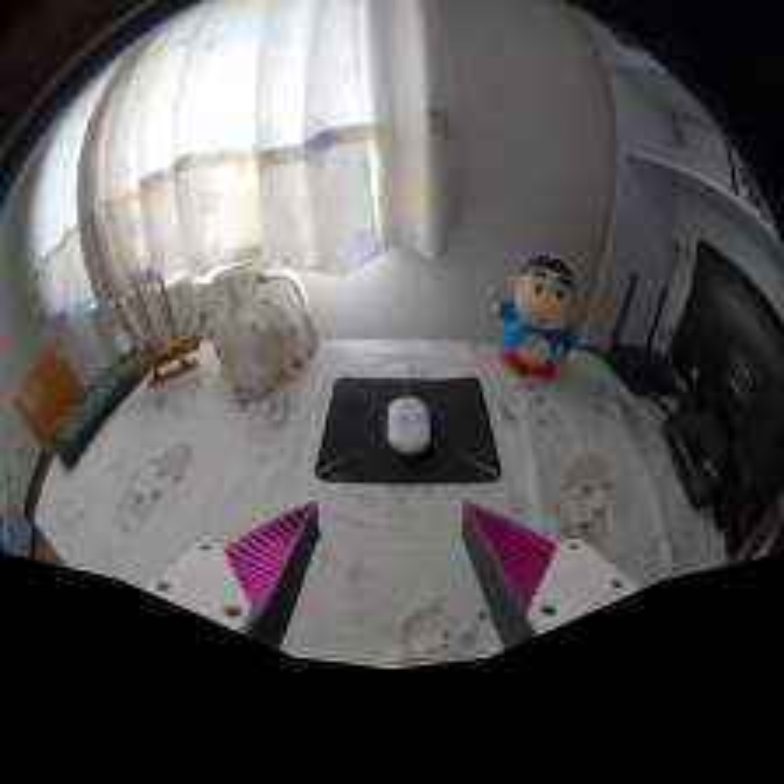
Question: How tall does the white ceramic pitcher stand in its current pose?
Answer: 170 millimeters

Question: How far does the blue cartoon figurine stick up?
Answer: 210 millimeters

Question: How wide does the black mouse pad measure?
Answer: 248 millimeters

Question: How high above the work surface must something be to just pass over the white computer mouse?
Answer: 31 millimeters

